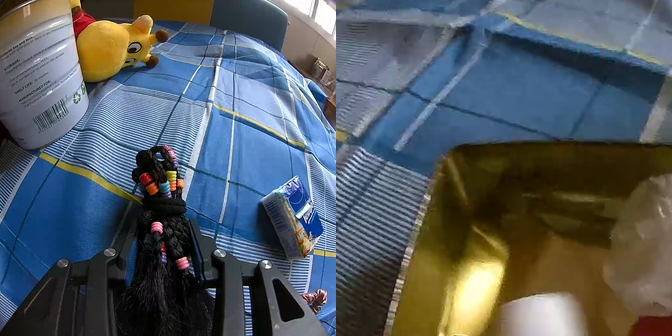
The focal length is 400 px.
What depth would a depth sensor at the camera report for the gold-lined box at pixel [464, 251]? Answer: 17.6 cm
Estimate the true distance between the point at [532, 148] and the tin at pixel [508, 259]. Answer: 5.6 cm
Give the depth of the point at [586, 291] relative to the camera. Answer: 16.4 cm
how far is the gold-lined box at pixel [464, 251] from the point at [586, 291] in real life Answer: 5.7 cm
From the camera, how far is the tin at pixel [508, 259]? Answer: 18.0 cm
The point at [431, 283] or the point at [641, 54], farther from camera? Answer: the point at [641, 54]
